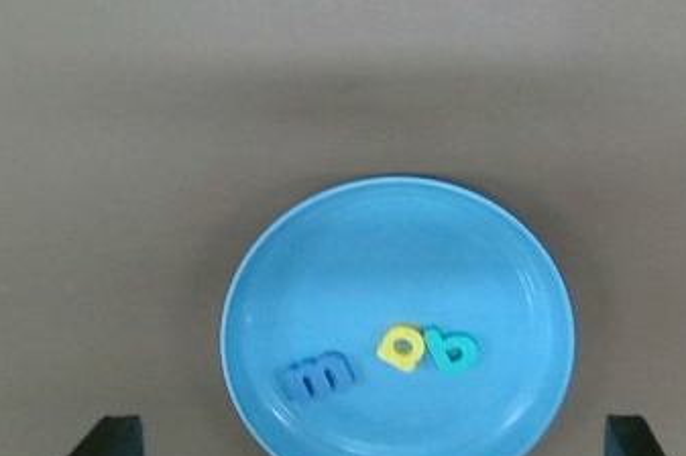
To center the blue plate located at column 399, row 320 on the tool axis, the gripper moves 5 mm left and 72 mm down.
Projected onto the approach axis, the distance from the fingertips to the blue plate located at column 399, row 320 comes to 291 mm.
